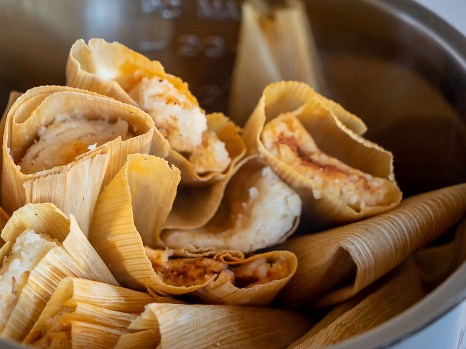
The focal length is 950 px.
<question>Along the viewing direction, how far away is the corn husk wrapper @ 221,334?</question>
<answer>0.393 m</answer>
